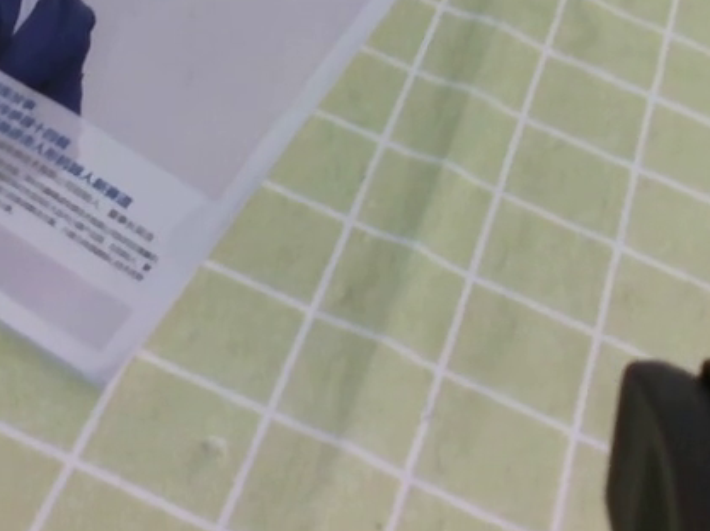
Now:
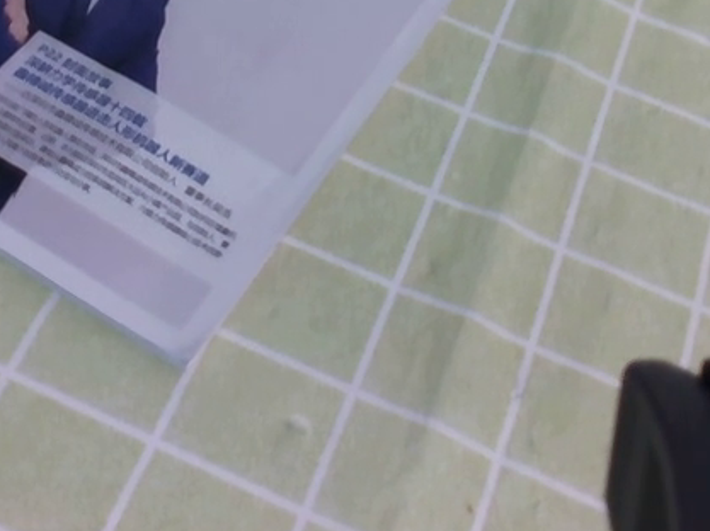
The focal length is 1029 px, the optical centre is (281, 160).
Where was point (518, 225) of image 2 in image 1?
[431, 252]
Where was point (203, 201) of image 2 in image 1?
[126, 224]
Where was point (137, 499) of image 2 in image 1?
[52, 520]
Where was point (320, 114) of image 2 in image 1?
[244, 140]
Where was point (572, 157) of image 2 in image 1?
[484, 187]
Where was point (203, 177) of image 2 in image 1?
[126, 201]
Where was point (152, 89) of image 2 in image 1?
[76, 111]
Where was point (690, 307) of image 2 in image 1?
[591, 335]
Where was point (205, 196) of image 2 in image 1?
[127, 219]
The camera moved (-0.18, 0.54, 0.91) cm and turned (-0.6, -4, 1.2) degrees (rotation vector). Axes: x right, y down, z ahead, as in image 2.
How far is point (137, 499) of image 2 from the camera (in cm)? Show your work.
In image 1: (52, 520)
Lens distortion: small
Without the rotation = (52, 520) rotated by (0.6, 4, -1.2) degrees = (134, 507)
Disparity in y = 507 - 499 = 8 px, too small to triangulate
Estimated depth: about 29.5 cm
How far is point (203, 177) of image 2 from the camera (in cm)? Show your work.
In image 1: (126, 201)
Lens distortion: small
Without the rotation = (126, 201) rotated by (0.6, 4, -1.2) degrees = (200, 192)
Disparity in y = 192 - 177 = 15 px
Pixels from centre = 192 - 160 = 32 px
Depth = (focal length * move down - pixels from centre * move ahead) / disparity = (1029 * 0.54 - 32 * 0.91) / 15 = (555.66 - 29.12) / 15 = 526.54 / 15 = 35.1 cm
